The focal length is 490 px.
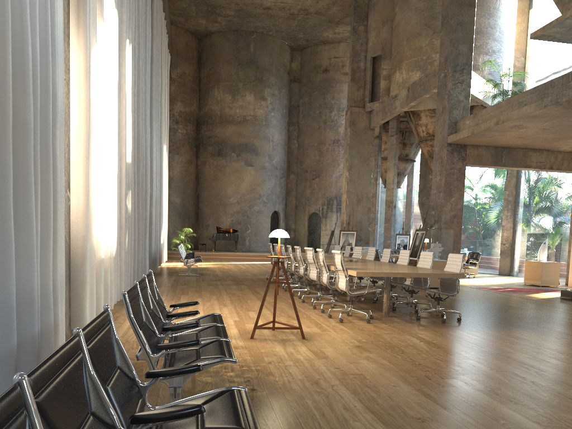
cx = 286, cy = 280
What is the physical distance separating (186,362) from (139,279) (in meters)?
7.46

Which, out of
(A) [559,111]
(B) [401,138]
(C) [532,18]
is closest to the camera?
(A) [559,111]

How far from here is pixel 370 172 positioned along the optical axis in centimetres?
2009

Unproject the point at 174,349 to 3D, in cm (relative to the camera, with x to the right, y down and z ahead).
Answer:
(-69, 42, 302)

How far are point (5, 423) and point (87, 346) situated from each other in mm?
800

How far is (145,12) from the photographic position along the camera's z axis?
11.0 metres

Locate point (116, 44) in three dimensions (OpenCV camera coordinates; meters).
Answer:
(-2.49, -3.46, 7.21)

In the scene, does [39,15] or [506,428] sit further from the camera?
[39,15]

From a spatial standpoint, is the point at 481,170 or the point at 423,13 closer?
the point at 423,13

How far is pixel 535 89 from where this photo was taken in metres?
10.1

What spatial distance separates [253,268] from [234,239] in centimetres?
643

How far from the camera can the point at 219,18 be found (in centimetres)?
2355

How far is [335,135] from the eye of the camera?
26.4 m

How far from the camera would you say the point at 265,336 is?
588 centimetres

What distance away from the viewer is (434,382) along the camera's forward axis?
4.18 m

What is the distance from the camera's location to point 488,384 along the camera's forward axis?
4.19 meters

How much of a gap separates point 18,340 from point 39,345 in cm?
30

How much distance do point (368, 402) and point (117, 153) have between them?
5.67 meters

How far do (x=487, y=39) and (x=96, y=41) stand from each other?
47.6 ft

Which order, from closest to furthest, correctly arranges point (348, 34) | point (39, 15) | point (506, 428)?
point (506, 428), point (39, 15), point (348, 34)

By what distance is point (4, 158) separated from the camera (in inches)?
119

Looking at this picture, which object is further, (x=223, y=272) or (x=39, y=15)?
(x=223, y=272)

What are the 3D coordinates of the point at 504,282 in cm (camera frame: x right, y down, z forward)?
(686, 5, 1544)
